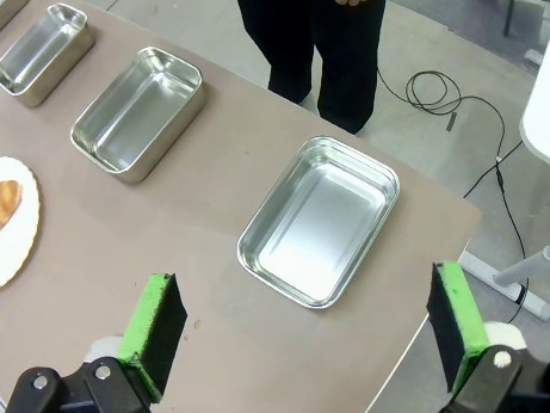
How far are the container near [319, 220] and point [475, 63] from each other in centimetres?
approximately 148.5cm
What depth does the camera see the container near [319, 220] at in centimetres?
approximately 52.8cm
Looking from the camera, how much further away is point [415, 124] than point [26, 119] in centimetres?
approximately 91.7cm
